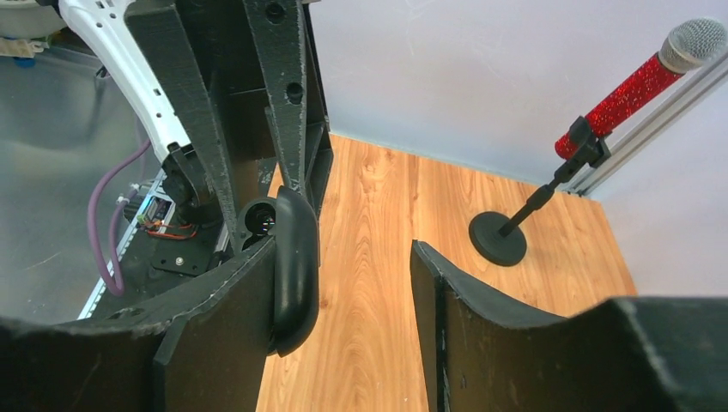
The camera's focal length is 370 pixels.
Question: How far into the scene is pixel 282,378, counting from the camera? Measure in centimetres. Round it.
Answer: It's roughly 44 cm from the lens.

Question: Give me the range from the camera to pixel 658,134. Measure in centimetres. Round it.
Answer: It's about 71 cm away.

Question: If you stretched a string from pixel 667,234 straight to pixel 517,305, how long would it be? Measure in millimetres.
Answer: Best guess: 779 mm.

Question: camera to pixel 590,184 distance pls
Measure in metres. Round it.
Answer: 0.85 m from the camera.

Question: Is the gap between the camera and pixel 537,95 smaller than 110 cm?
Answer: yep

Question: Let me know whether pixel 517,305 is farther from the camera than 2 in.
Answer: yep

